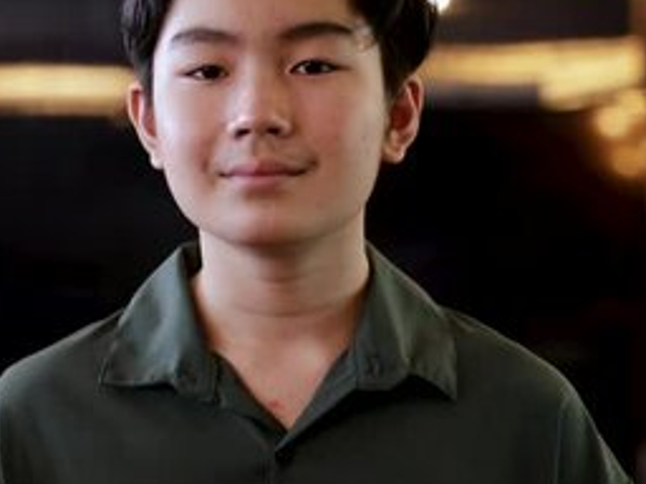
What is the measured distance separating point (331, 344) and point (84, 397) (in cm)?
14

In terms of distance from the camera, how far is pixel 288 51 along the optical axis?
1.11 meters

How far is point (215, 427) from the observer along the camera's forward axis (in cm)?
113

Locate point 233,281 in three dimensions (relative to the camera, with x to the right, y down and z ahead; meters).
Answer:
(-0.05, 0.02, 1.17)

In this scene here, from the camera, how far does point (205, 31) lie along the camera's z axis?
112 cm

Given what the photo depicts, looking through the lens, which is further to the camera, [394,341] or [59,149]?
[59,149]

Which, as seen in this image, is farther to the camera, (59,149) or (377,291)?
(59,149)

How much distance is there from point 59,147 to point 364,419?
20.4ft

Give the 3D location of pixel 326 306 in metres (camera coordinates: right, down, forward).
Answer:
(0.00, 0.04, 1.18)

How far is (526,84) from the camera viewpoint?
7273 mm

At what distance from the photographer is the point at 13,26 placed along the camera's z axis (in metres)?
7.35

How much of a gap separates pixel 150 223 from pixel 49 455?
613 centimetres

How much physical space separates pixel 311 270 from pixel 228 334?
6 cm

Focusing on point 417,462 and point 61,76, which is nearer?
point 417,462

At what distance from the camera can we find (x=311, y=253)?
1.16 metres

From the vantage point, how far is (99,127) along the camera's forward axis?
7.25 m

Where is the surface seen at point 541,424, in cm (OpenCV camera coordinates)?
(12, 10, 117)

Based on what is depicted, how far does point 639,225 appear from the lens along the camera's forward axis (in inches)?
273

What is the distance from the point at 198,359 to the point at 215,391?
0.9 inches

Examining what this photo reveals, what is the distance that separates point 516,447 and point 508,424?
0.5 inches

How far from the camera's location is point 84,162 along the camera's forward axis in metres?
7.25
